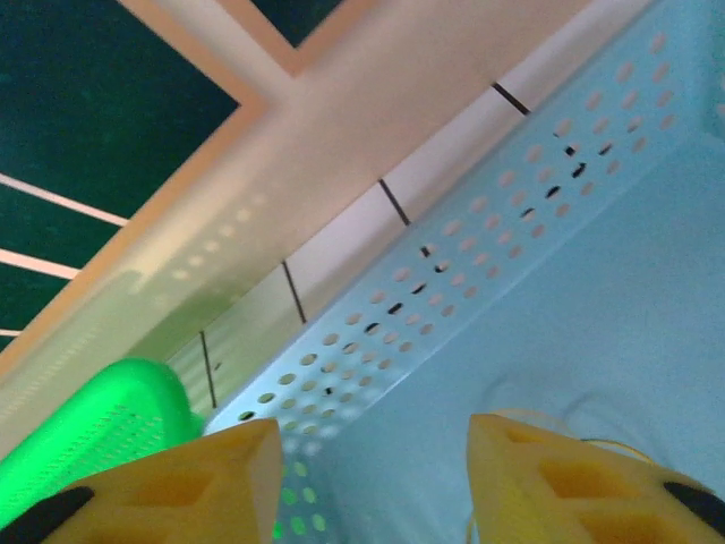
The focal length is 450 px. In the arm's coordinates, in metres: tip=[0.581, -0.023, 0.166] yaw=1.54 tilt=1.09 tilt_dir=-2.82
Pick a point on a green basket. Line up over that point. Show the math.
Green basket: pixel (129, 414)
Going straight down, the gripper lands at: (549, 485)
Error right in the picture ≈ -0.219 m
Error up in the picture ≈ 0.048 m
Picture right, in the arm's axes = (cos(yaw), sin(yaw)) = (cos(1.54), sin(1.54)) = (0.031, 1.000)
Picture up, in the arm's axes = (-sin(yaw), cos(yaw)) = (-1.000, 0.031)
Move = error right · picture right + error up · picture up = -0.219 · (0.031, 1.000) + 0.048 · (-1.000, 0.031) = (-0.055, -0.218) m
Target = tip + move = (0.581, -0.023) + (-0.055, -0.218) = (0.526, -0.241) m
Length of the move = √((-0.055)² + (-0.218)²) = 0.225 m
Lined up already (within 0.02 m)? 0.225 ≥ 0.02, so no
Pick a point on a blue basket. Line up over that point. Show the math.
Blue basket: pixel (557, 289)
Going straight down, the gripper lands at: (549, 485)
Error right in the picture ≈ 0.023 m
Error up in the picture ≈ 0.087 m
Picture right, in the arm's axes = (cos(yaw), sin(yaw)) = (cos(1.54), sin(1.54)) = (0.031, 1.000)
Picture up, in the arm's axes = (-sin(yaw), cos(yaw)) = (-1.000, 0.031)
Move = error right · picture right + error up · picture up = 0.023 · (0.031, 1.000) + 0.087 · (-1.000, 0.031) = (-0.086, 0.026) m
Target = tip + move = (0.581, -0.023) + (-0.086, 0.026) = (0.495, 0.003) m
Length of the move = √((-0.086)² + 0.026²) = 0.090 m
Lined up already (within 0.02 m)? 0.090 ≥ 0.02, so no
